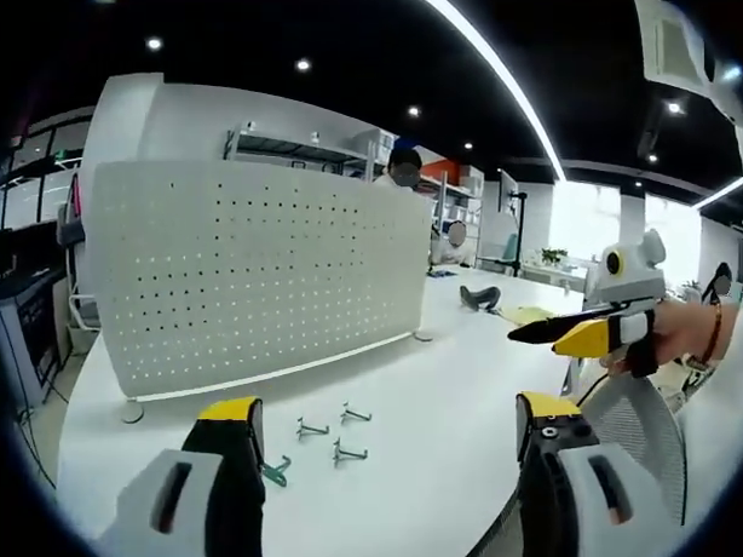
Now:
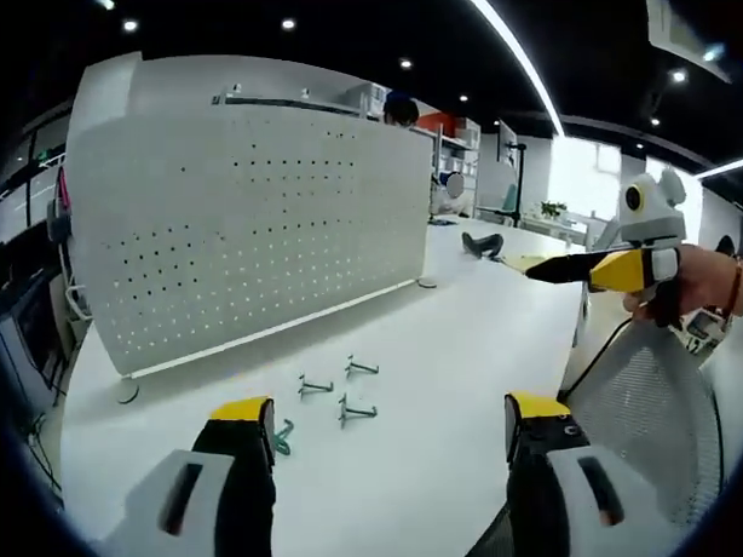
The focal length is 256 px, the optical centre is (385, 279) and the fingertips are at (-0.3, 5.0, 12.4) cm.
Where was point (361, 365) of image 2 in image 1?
[355, 412]
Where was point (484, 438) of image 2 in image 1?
[469, 481]
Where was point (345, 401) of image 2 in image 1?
[339, 444]
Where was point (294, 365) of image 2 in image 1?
[293, 407]
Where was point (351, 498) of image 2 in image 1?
[341, 527]
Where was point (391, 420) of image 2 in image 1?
[383, 463]
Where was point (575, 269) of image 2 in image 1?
[555, 331]
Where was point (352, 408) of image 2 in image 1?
[345, 450]
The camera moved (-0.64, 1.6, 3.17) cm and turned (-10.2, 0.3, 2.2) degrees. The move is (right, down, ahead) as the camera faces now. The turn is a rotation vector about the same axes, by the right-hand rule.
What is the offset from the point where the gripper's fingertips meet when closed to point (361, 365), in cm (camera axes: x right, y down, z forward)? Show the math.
Same point in image 1: (355, 412)
Lens distortion: small
Without the rotation = (355, 412) rotated by (10.2, -0.3, -2.2) degrees = (360, 360)
Parallax in y = 360 - 365 = -5 px, too small to triangulate
Depth by eye ≈ 34.3 cm
Right of the camera ≈ -3.4 cm
Down from the camera ≈ 11.9 cm
From the fingertips = (right, down, depth) - fingertips = (-3.4, 11.9, 34.3) - (-0.3, 5.0, 12.4) = (-3.1, 6.9, 21.9) cm
Between the fingers? no
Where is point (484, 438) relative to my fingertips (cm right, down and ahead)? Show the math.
Same point in image 1: (469, 481)
Lens distortion: too large to triangulate
Depth by eye ≈ 23.5 cm
Right of the camera ≈ 11.3 cm
Down from the camera ≈ 18.1 cm
From the fingertips = (right, down, depth) - fingertips = (11.3, 18.1, 23.5) - (-0.3, 5.0, 12.4) = (11.6, 13.1, 11.1) cm
Between the fingers? no
